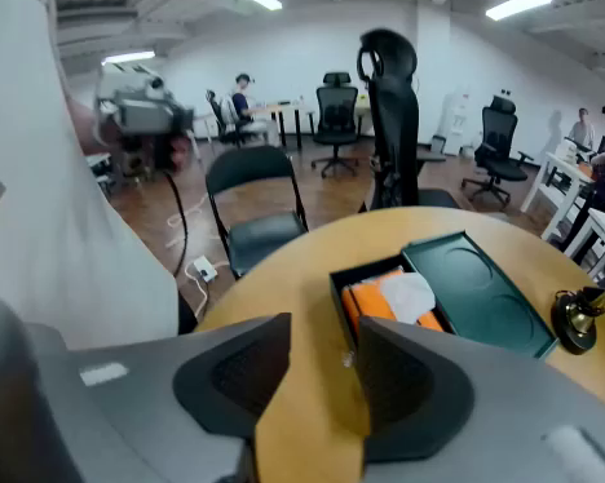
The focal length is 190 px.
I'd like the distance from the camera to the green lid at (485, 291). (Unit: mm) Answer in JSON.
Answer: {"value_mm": 206}
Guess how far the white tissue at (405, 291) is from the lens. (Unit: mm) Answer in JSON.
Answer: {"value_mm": 190}
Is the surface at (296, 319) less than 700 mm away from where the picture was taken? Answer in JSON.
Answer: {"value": true}
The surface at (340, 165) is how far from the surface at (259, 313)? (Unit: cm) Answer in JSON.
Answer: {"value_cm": 249.8}
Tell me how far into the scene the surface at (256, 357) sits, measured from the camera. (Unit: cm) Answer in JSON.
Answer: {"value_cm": 8.6}
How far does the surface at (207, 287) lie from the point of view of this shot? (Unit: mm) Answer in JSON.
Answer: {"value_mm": 1299}
